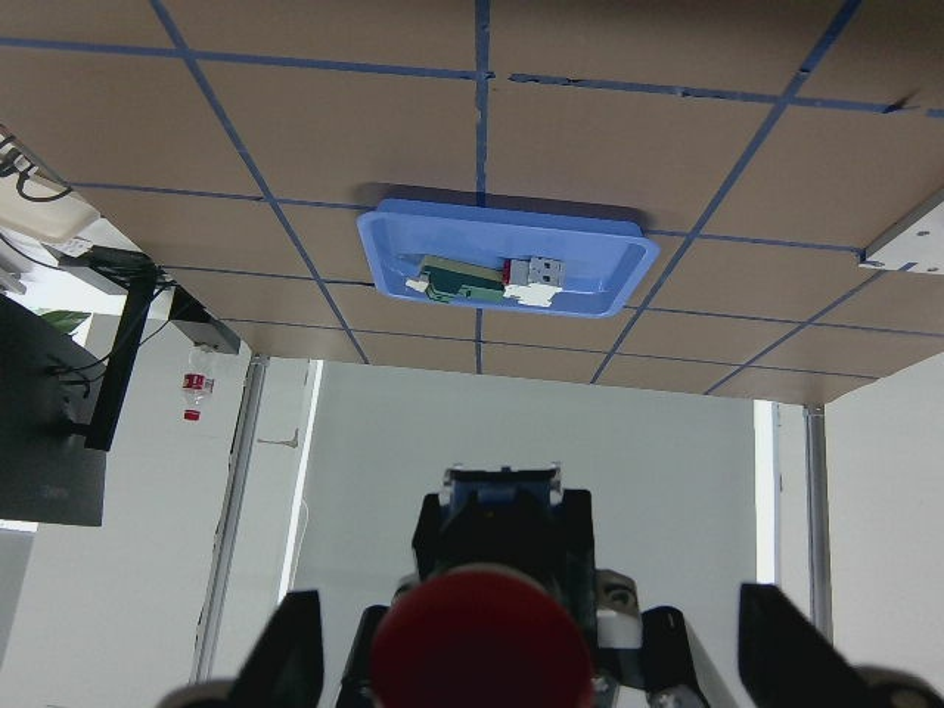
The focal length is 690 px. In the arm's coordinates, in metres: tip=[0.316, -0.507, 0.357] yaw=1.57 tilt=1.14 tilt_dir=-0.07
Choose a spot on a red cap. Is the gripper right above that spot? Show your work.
Red cap: at (480, 652)
Going straight down, the gripper lands: above the image
Error right in the image ≈ -0.010 m
Error up in the image ≈ 0.001 m
Image right, in the arm's axes = (cos(yaw), sin(yaw)) = (cos(1.57), sin(1.57)) = (0.001, 1.000)
Image up, in the arm's axes = (-sin(yaw), cos(yaw)) = (-1.000, 0.001)
Move = error right × image right + error up × image up = -0.010 × (0.001, 1.000) + 0.001 × (-1.000, 0.001) = (-0.001, -0.010) m
Goal = tip + move = (0.316, -0.507) + (-0.001, -0.010) = (0.315, -0.517) m
Distance to move = √((-0.001)² + (-0.010)²) = 0.010 m
Lined up (within 0.02 m)? 0.010 < 0.02, so yes
